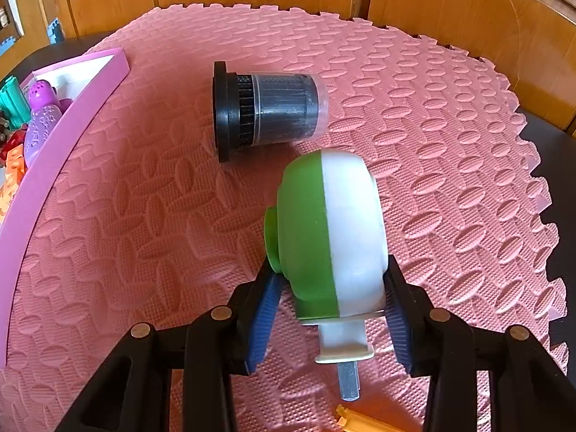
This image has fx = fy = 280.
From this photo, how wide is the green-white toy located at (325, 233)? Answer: 3.2 cm
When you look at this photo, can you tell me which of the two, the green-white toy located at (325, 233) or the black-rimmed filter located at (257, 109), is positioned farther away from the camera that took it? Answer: the black-rimmed filter
